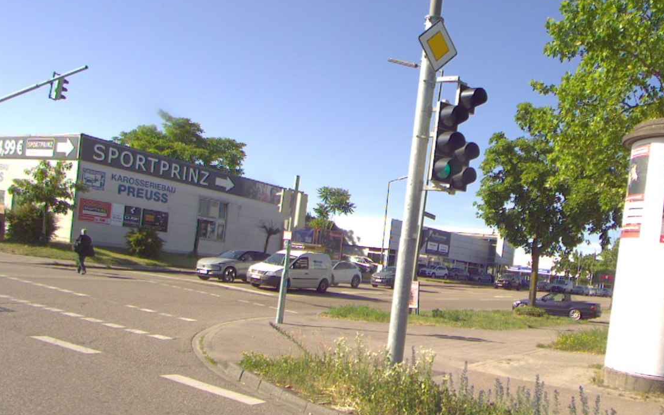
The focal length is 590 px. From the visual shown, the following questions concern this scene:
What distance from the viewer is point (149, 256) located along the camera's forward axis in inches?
1402

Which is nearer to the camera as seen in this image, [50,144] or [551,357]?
[551,357]

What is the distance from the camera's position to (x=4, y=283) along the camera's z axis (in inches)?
667

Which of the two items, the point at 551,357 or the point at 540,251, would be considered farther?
the point at 540,251

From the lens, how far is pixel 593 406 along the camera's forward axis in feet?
23.9

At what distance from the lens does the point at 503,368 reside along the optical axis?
387 inches

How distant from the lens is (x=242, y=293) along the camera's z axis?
22.8 metres

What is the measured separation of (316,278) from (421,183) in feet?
68.0

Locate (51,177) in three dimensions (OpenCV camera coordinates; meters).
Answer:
(-14.37, -1.34, 33.07)

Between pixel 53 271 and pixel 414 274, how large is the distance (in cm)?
2130

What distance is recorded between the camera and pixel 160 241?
35.8 meters

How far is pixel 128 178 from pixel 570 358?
32170mm

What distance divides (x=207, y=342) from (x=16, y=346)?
2.88 meters

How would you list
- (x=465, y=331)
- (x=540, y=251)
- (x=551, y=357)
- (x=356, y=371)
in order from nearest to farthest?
1. (x=356, y=371)
2. (x=551, y=357)
3. (x=465, y=331)
4. (x=540, y=251)

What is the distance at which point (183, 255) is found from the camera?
3993 cm

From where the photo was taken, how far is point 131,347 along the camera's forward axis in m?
9.11

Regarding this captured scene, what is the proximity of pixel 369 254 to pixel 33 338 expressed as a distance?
55.0 meters

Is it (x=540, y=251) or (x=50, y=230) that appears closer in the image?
(x=540, y=251)

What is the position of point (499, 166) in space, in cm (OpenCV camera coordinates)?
(699, -169, 2422)

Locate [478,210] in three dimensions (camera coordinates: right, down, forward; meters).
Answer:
(6.43, 0.11, 25.26)

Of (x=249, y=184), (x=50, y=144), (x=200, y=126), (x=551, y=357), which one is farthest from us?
(x=200, y=126)

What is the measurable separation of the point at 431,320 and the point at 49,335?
11.7 meters

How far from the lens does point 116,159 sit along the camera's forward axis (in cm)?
3757
